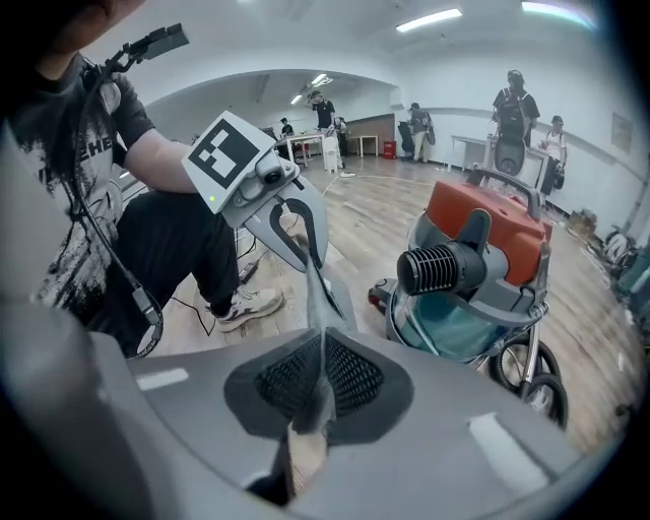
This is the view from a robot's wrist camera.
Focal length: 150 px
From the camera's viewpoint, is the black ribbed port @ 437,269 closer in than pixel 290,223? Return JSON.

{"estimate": true}

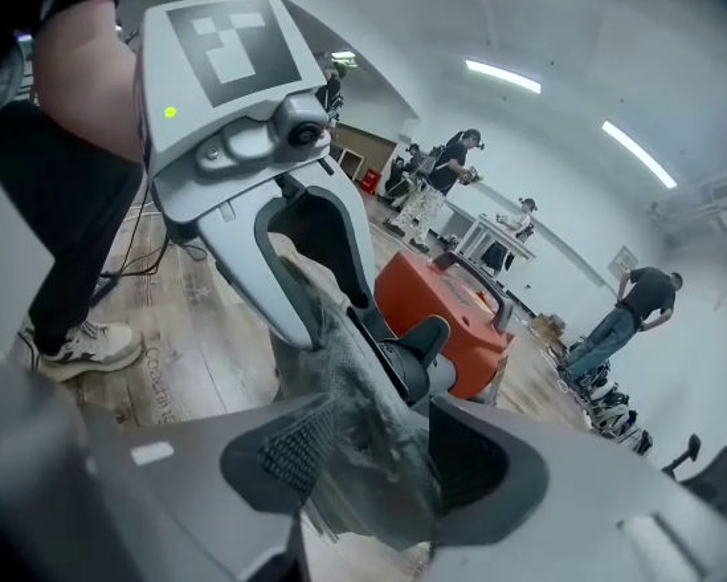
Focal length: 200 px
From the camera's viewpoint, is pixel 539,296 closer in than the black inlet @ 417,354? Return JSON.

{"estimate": false}

